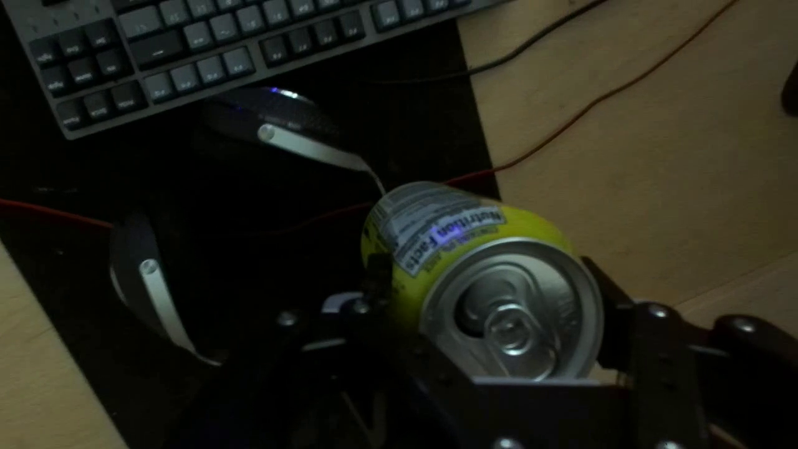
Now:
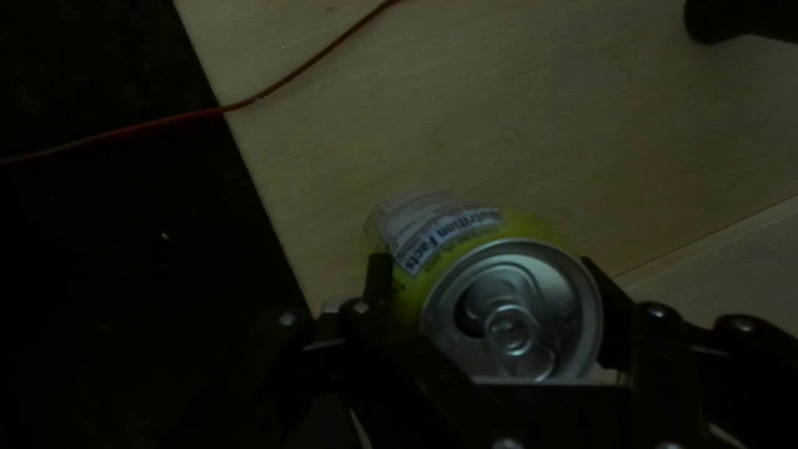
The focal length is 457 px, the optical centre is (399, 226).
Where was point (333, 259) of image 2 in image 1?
hidden
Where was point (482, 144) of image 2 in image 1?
[646, 185]
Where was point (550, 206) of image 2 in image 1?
[689, 226]
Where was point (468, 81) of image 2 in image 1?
[640, 145]
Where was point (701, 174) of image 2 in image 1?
[795, 202]
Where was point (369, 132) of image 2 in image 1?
[577, 180]
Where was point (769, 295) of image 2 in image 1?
out of view
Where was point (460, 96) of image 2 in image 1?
[634, 155]
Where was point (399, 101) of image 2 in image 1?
[597, 159]
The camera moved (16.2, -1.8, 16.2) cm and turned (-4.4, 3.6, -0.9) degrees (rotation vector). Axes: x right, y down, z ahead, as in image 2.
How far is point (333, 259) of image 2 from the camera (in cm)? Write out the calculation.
In image 1: hidden, so can't triangulate
Depth ≈ 30.2 cm
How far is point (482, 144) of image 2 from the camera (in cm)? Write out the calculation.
In image 1: (646, 185)
Lens distortion: small
With the camera's turn undone = (646, 185) rotated by (4.4, -3.6, 0.9) degrees = (613, 155)
Disparity in x = 613 − 482 = 131 px
Pixels from centre = 613 − 399 = 214 px
Depth = (focal length × move right − pixels from centre × move ahead) / disparity = (457 × 16.2 − 214 × 16.2) / 131 = (7403.4 − 3466.8) / 131 = 3936.6 / 131 = 30.1 cm
